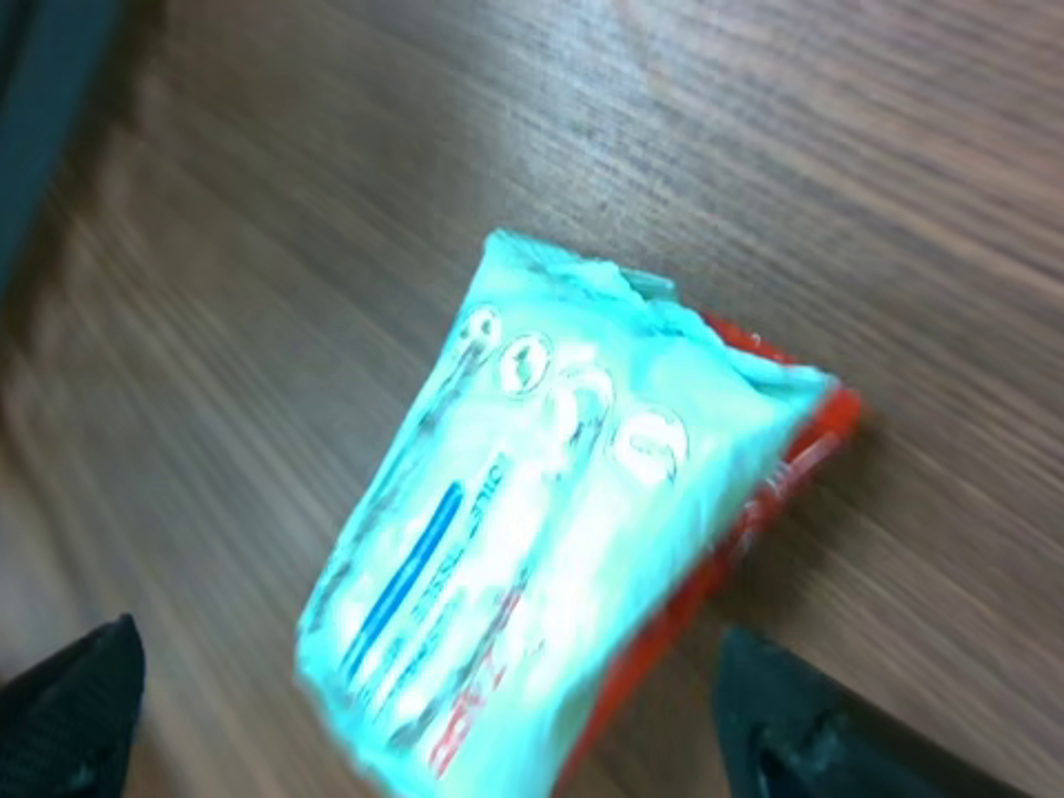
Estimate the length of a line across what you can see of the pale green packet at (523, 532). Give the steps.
True size ≈ 6.0 cm
Endpoints: (389, 454), (655, 610)
Size in pixels = √((655 - 389)² + (610 - 454)²) = 308 px
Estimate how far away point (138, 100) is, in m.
0.250
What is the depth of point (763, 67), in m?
0.139
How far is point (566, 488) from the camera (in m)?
0.123
